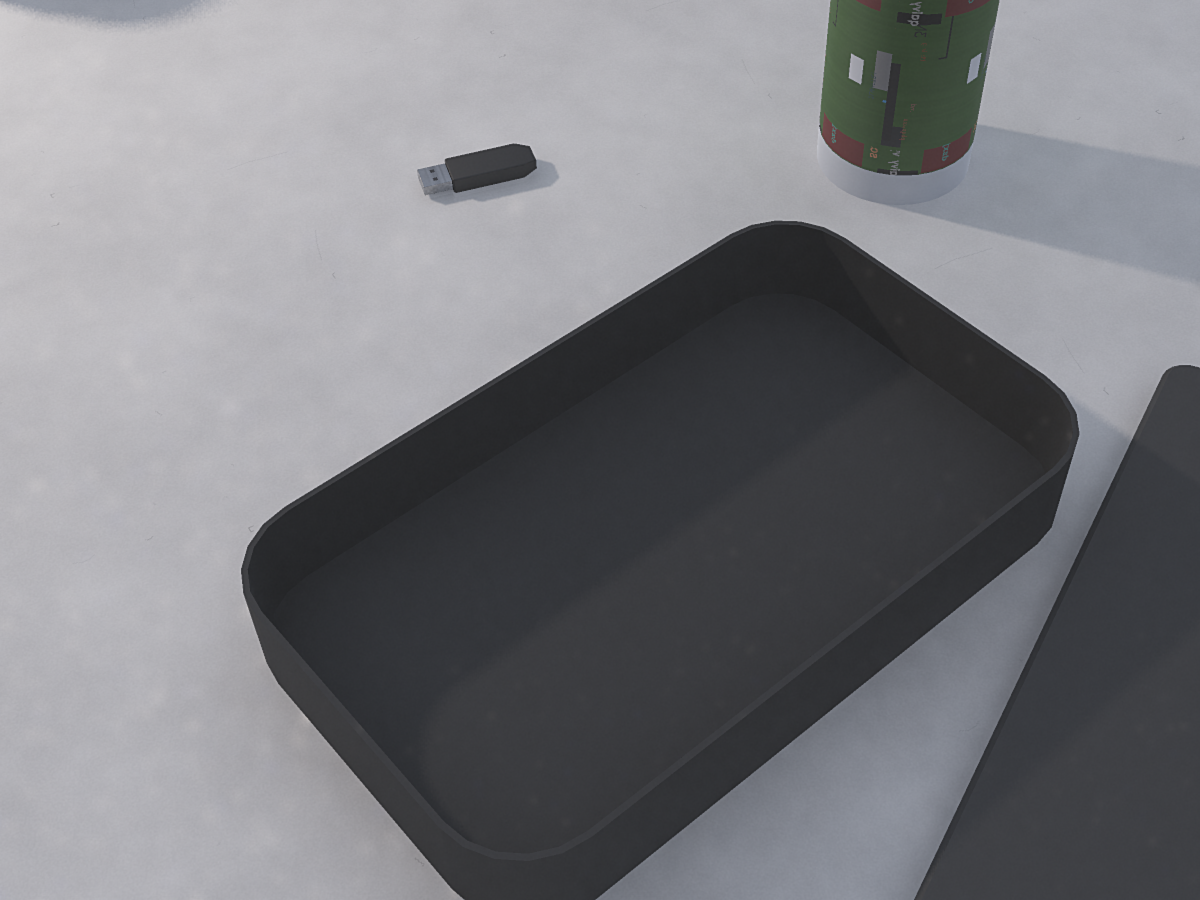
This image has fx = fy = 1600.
Which is at less depth: the plug at <478, 169> or the tray at <653, 555>? -> the tray
I want to know how far the spot at <873, 603> is from the camera. Use inches. A rough figure will do. Spell it out. -> twenty inches
How far off is the spot at <1000, 795> from whoever took this picture (inches)? A rough figure will do. Spell it out. -> eighteen inches
How far is the spot at <507, 892> from where the picture was taken (inches)? A rough figure will do. Spell it out. -> seventeen inches
